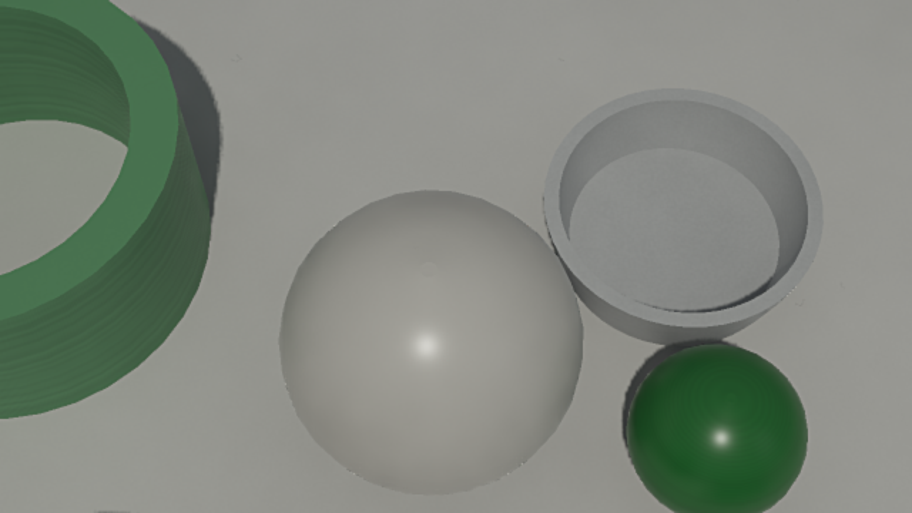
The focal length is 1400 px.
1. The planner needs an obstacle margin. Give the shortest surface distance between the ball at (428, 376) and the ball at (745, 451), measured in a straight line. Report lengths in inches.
0.5
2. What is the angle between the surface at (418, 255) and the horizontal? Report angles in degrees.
9
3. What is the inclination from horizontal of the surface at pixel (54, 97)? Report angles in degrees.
90
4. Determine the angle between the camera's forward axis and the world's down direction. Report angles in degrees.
29
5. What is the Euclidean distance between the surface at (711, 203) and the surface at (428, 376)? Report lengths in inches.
4.6
